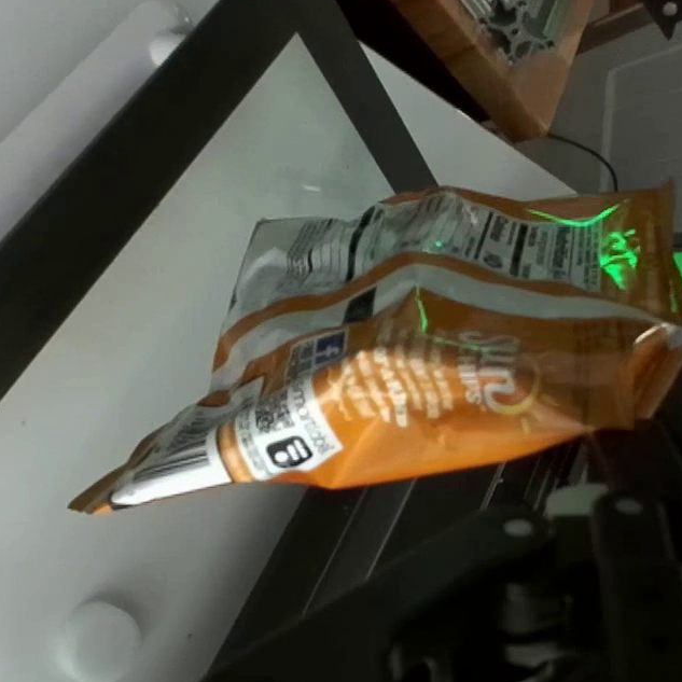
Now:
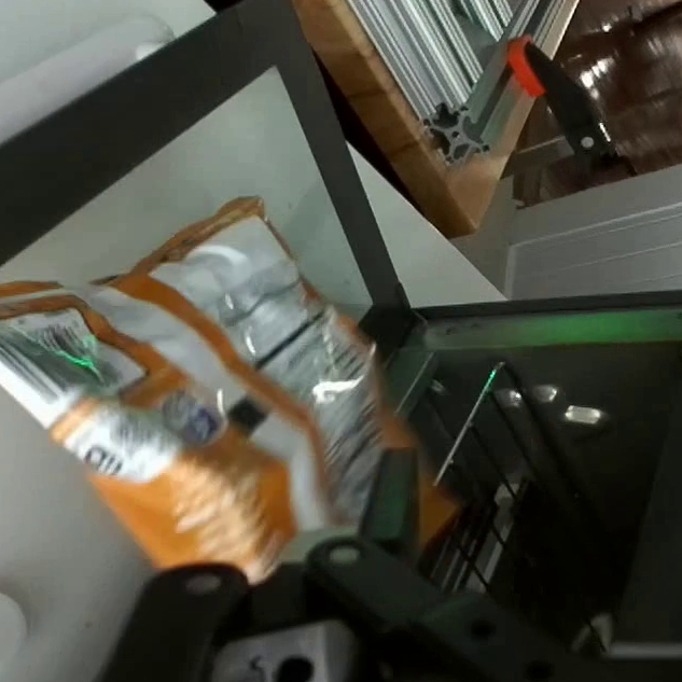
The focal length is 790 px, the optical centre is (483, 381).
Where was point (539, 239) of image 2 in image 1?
[639, 61]
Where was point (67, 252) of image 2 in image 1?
[109, 307]
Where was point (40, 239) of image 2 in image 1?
[80, 304]
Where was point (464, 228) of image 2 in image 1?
[534, 132]
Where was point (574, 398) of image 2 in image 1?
hidden
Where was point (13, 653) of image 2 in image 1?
[133, 651]
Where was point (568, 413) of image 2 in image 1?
hidden
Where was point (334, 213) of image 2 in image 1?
[382, 176]
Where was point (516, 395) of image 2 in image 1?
hidden
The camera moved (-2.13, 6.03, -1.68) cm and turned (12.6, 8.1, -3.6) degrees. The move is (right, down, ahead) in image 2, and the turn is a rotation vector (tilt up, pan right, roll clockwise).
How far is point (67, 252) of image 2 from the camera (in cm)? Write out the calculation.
Same point in image 1: (109, 307)
Lens distortion: small
Corrected for the turn = (109, 307) rotated by (-12.6, -8.1, 3.6) degrees = (-39, 454)
Parallax in y = 454 - 252 = 202 px
Pixels from centre = 454 - 381 = 73 px
Depth = (focal length * move down - pixels from centre * move ahead) / parallax = (790 * 6.03 - 73 * (-1.68)) / 202 = (4763.7 - (-122.64)) / 202 = 4886.34 / 202 = 24.2 cm
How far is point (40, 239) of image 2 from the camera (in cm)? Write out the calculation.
Same point in image 1: (80, 304)
Lens distortion: small
Corrected for the turn = (80, 304) rotated by (-12.6, -8.1, 3.6) degrees = (-72, 448)
Parallax in y = 448 - 239 = 209 px
Pixels from centre = 448 - 381 = 67 px
Depth = (focal length * move down - pixels from centre * move ahead) / parallax = (790 * 6.03 - 67 * (-1.68)) / 209 = (4763.7 - (-112.56)) / 209 = 4876.26 / 209 = 23.3 cm
